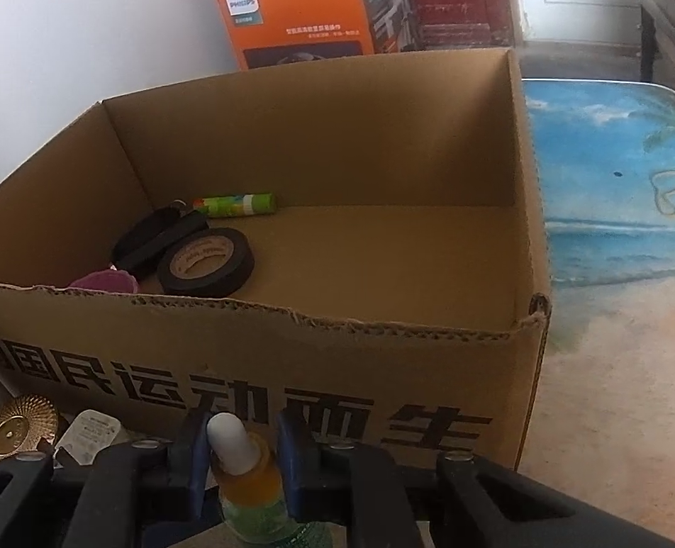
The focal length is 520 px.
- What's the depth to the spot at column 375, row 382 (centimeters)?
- About 16 cm
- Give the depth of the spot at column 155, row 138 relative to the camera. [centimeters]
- About 38 cm
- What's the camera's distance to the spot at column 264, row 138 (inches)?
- About 14 in
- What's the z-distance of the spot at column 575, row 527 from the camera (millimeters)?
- About 66 mm
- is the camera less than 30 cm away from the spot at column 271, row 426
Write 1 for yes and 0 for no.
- 1
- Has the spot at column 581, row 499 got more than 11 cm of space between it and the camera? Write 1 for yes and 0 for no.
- 1
